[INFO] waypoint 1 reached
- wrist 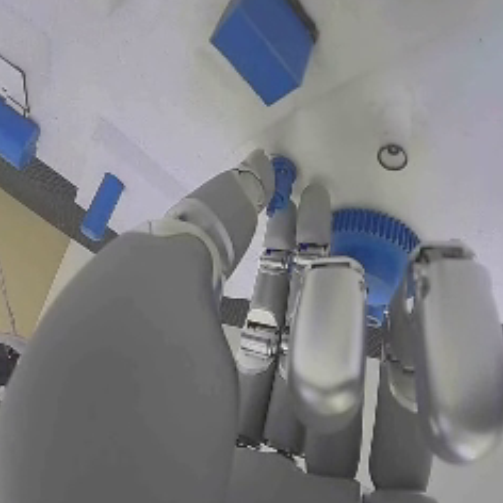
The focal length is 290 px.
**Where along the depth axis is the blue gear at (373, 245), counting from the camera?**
12.6 centimetres

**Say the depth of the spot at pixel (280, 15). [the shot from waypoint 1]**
6.2 centimetres

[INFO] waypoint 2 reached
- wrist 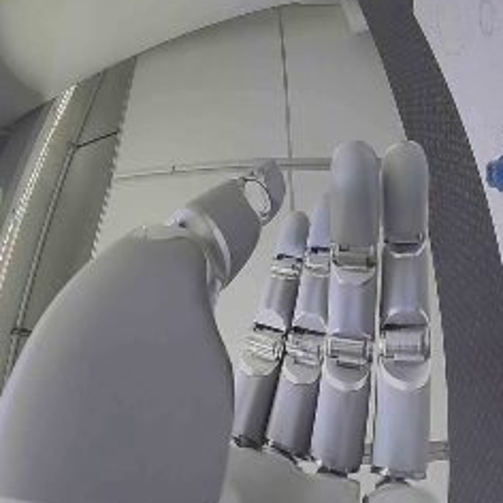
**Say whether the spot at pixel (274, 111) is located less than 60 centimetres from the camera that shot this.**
no

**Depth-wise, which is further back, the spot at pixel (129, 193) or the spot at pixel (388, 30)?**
the spot at pixel (129, 193)

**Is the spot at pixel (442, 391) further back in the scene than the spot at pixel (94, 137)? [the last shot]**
no

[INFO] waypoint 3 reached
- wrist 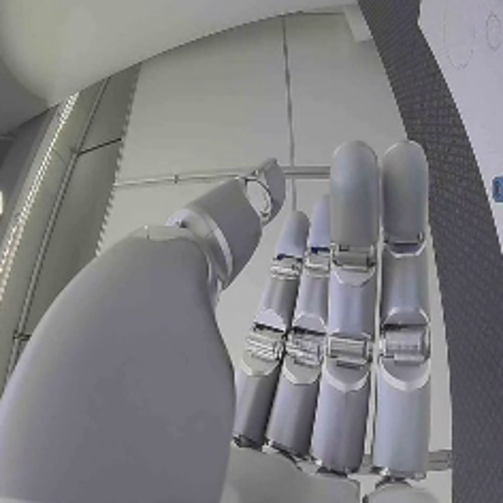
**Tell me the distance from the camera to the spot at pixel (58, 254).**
150.9 centimetres

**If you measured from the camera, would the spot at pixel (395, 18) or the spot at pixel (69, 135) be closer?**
the spot at pixel (395, 18)

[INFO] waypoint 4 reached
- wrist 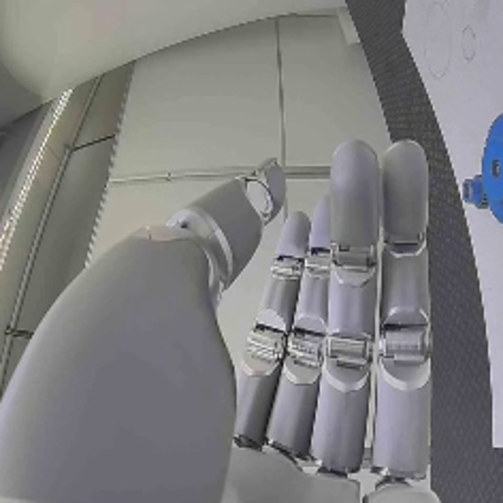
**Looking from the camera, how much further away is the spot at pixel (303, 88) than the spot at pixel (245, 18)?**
18.9 centimetres

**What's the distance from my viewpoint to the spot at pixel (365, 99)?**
125.3 centimetres

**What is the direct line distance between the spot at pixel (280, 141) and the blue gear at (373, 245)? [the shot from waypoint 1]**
5.5 centimetres

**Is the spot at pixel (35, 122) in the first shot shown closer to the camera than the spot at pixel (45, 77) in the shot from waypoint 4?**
yes

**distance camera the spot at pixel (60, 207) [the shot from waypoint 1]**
39.8 centimetres

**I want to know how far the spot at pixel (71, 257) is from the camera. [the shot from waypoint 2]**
145.3 centimetres

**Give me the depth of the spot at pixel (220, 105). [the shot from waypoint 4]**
137.5 centimetres

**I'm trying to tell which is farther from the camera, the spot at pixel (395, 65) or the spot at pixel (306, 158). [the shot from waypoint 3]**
the spot at pixel (306, 158)

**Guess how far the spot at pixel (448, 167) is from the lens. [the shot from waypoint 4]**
26.6 centimetres

